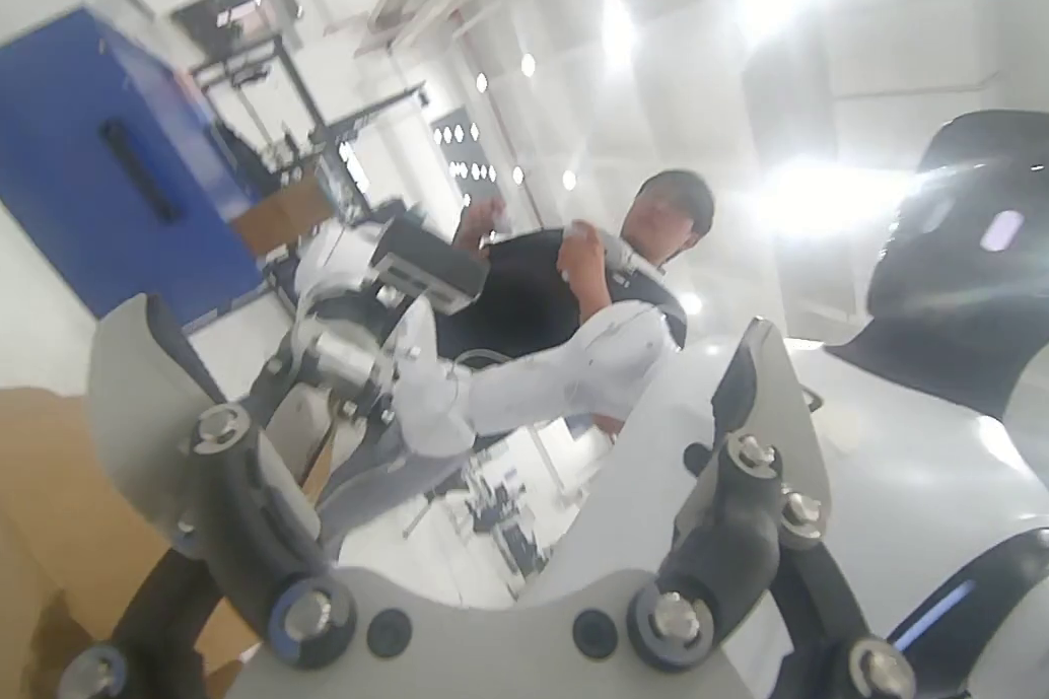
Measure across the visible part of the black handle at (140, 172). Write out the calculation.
Real size ≈ 14.3 cm
Edge pixels: (106, 121), (174, 222)
Size in the image = √((174 − 106)² + (222 − 121)²) = 122 px
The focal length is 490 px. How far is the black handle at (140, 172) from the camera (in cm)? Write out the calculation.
Depth = focal length × real size ÷ size in the image = 490 × 14.3 ÷ 122 = 57.4 cm
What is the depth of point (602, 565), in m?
0.385
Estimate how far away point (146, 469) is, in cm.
7.8
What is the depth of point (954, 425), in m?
0.323
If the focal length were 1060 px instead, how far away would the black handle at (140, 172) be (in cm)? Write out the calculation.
Depth = focal length × real size ÷ size in the image = 1060 × 14.3 ÷ 122 = 124.2 cm
